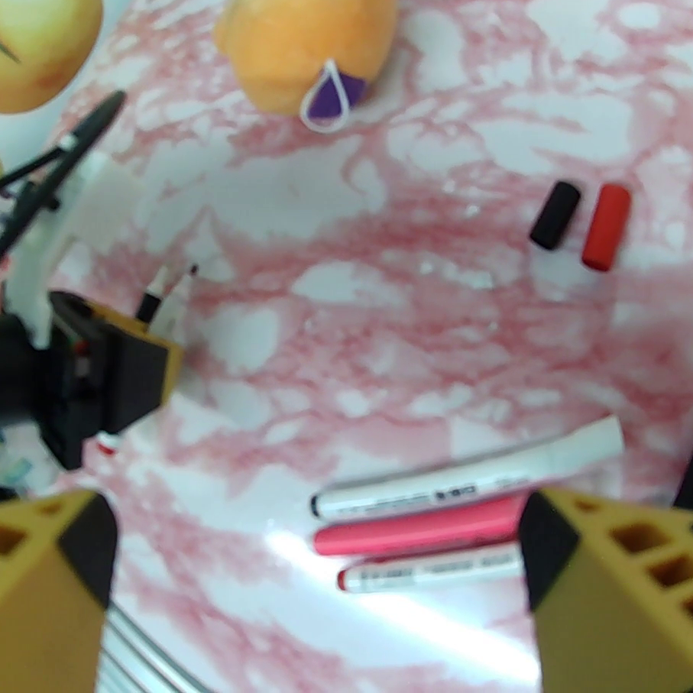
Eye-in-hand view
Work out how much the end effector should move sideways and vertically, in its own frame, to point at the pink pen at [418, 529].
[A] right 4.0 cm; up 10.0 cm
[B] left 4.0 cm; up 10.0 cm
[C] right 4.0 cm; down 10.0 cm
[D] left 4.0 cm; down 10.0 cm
C

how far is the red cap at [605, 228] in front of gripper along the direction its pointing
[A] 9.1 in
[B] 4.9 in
B

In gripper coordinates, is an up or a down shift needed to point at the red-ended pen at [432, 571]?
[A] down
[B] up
A

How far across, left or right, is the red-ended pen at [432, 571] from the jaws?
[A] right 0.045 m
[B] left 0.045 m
A

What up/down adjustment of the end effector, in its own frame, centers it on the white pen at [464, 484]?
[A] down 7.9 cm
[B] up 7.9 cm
A

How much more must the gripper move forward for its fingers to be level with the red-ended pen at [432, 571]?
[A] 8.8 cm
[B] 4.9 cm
B

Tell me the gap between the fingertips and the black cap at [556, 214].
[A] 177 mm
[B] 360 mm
A

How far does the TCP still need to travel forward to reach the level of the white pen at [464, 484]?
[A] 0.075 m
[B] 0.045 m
A

